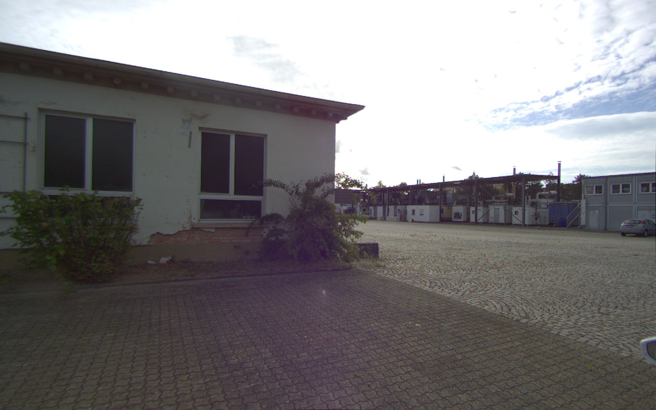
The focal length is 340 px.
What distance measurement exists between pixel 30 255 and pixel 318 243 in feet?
18.5

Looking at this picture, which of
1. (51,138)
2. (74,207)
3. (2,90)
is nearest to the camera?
(74,207)

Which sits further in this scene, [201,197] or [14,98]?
[201,197]

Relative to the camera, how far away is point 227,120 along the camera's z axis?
27.2 ft

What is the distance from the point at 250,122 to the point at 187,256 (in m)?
3.52

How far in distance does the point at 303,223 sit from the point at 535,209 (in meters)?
50.2

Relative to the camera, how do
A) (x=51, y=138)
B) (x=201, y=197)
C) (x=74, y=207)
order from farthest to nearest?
1. (x=51, y=138)
2. (x=201, y=197)
3. (x=74, y=207)

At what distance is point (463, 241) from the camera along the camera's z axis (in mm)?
16679

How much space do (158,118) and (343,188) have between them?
4.51 meters

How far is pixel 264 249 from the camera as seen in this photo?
28.4 feet

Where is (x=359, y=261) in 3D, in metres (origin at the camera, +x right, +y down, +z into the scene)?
(0.77, 1.38, 8.84)

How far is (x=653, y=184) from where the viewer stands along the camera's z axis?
1491 inches

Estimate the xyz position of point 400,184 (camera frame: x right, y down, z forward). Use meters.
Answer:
(15.90, -4.92, 76.08)

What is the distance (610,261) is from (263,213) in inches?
401

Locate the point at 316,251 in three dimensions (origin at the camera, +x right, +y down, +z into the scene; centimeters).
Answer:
(-33, 99, 787)

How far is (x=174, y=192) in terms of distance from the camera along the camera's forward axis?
7.75m

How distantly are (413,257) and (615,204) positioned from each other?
1517 inches

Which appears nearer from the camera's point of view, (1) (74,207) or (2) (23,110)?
(1) (74,207)

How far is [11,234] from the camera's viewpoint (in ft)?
18.0

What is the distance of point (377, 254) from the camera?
10.8 m

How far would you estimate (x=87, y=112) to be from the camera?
23.4 ft

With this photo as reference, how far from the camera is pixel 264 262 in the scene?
303 inches

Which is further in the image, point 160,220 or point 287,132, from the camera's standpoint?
point 287,132
